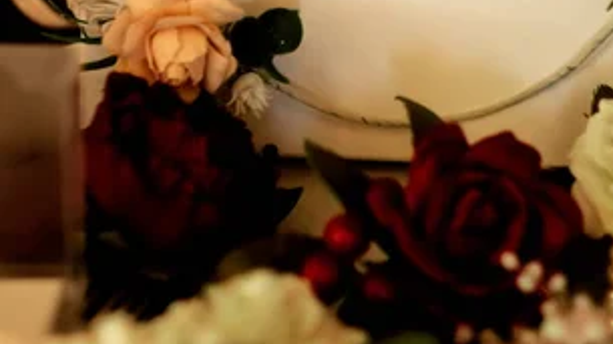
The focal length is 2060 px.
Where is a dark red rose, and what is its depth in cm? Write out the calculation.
Pixel: (173, 186)
Opposite edges: (95, 115), (240, 244)
Apparent size = √((240 - 95)² + (244 - 115)²) = 194 px
Actual size ≈ 6.6 cm
Depth = focal length · actual size / apparent size = 2060 · 6.6 / 194 = 70.1 cm
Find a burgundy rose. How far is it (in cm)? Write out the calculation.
Pixel: (465, 232)
Opposite edges: (328, 244), (575, 206)
Apparent size = √((575 - 328)² + (244 - 206)²) = 250 px
Actual size ≈ 8.1 cm
Depth = focal length · actual size / apparent size = 2060 · 8.1 / 250 = 66.7 cm
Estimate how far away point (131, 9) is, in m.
0.73
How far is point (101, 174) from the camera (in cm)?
69.8
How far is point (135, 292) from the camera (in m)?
0.70
